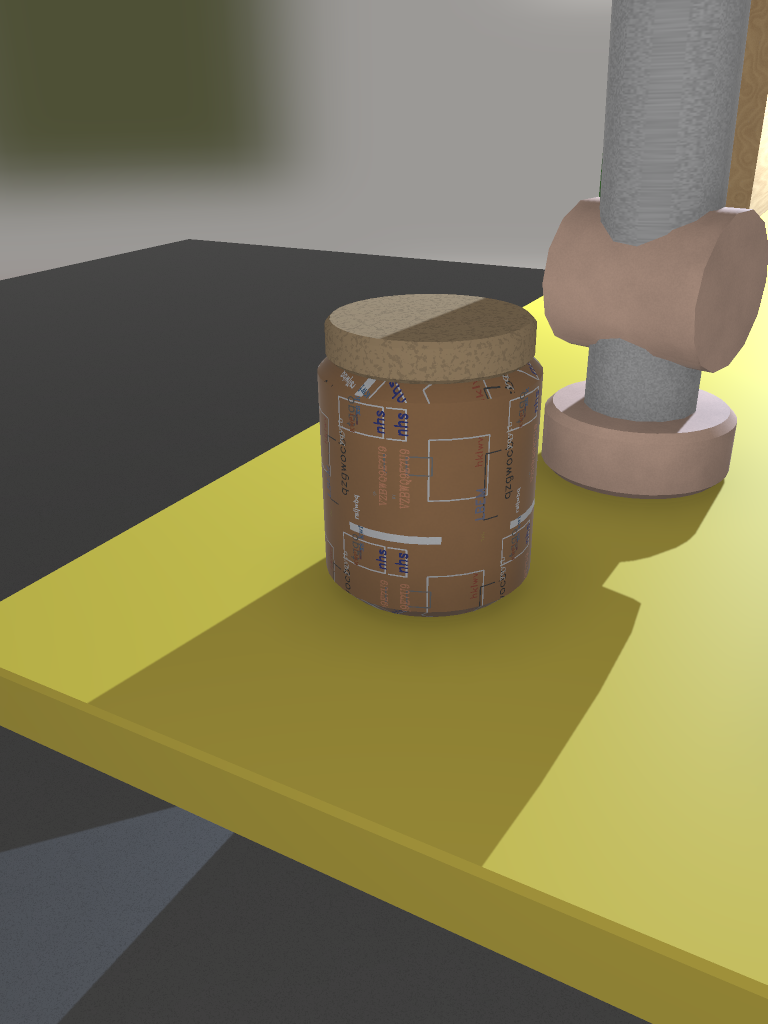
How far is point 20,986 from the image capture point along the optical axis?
41.35 inches

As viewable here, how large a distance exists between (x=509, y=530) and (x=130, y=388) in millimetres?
2983

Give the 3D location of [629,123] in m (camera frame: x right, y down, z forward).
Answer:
(0.108, -0.172, 0.389)

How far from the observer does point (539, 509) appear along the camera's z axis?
433 millimetres

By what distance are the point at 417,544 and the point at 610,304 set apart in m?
0.173

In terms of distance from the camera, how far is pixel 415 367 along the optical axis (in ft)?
0.986

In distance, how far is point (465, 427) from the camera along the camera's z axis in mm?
307

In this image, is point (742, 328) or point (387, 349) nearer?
point (387, 349)

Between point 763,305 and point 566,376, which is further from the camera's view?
point 763,305

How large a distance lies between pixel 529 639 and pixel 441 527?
0.055m

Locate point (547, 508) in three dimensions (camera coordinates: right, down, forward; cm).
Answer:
(8.0, -0.2, 43.4)

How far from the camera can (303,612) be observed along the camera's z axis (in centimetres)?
35.1

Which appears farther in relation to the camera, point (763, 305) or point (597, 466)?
point (763, 305)

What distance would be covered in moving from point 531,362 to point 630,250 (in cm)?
11.9

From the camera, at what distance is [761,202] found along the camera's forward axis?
4.346 ft

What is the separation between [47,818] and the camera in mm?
1291

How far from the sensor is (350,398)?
1.028 feet
